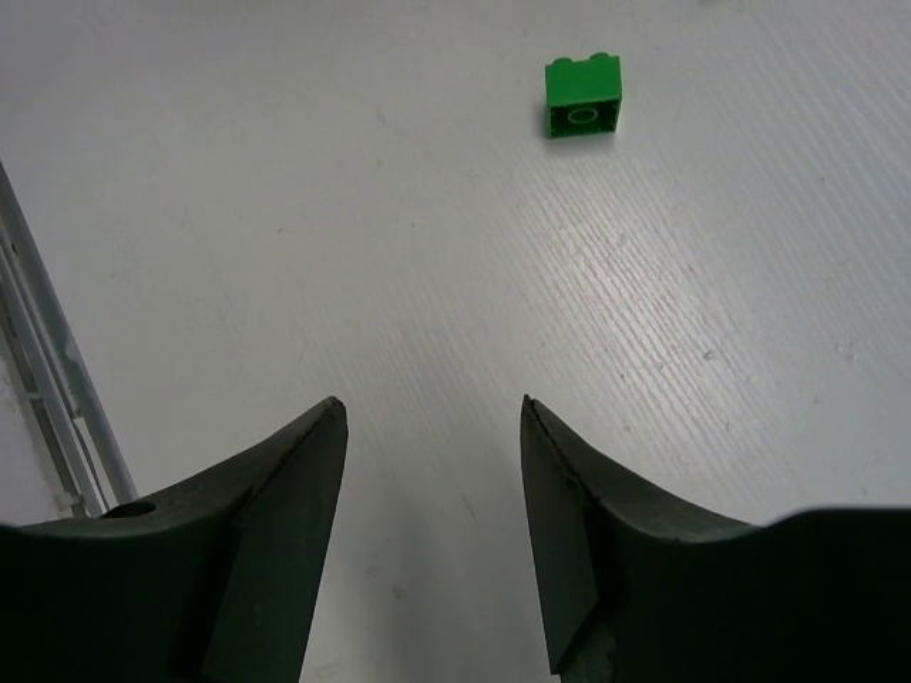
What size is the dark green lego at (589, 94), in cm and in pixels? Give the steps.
Actual span ≈ 3.1 cm
Opposite edges: (547, 96), (621, 94)
Span in pixels = sqrt((621 - 547)^2 + (96 - 94)^2) = 74 px
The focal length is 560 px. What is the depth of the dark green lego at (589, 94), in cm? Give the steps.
Depth = focal length * actual span / span in pixels = 560 * 3.1 / 74 = 23.5 cm
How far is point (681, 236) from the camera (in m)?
0.254
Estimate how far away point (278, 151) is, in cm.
29.5
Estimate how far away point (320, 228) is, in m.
0.287
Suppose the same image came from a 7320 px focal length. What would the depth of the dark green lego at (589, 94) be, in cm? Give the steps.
Depth = focal length * actual span / span in pixels = 7320 * 3.1 / 74 = 306.6 cm
